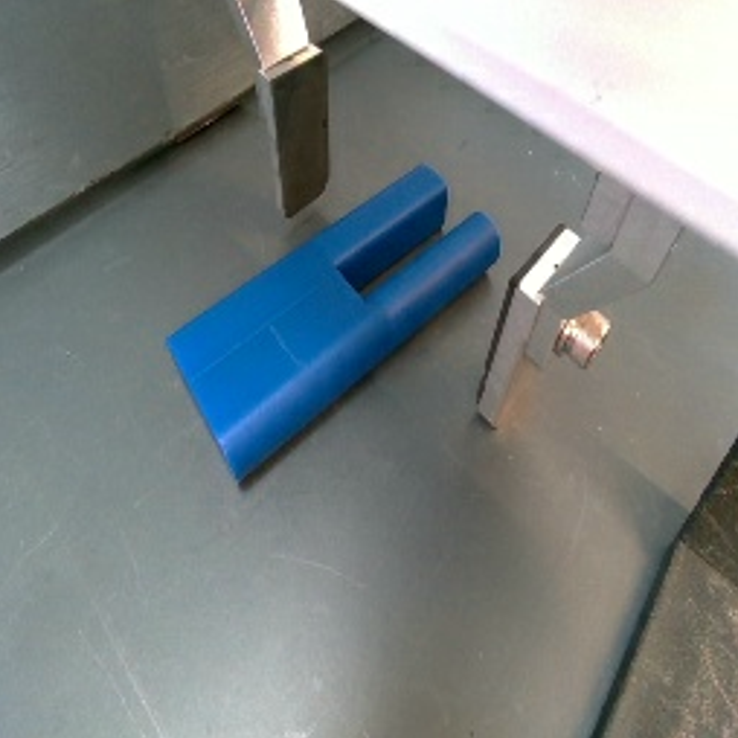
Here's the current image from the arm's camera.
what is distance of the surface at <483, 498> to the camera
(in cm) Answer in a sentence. Relative to the camera, the surface at <483, 498> sits at a depth of 11.9 cm.
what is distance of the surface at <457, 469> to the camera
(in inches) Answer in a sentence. Along the camera's viewing axis, the surface at <457, 469> is 4.9 in out.
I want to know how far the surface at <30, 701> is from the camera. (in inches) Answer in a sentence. From where the picture was taken, the surface at <30, 701> is about 3.8 in away.
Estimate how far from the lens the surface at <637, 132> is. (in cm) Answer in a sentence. Measured from the camera, the surface at <637, 132> is 6.2 cm away.
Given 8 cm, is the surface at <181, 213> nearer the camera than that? No.
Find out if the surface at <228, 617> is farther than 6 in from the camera No.
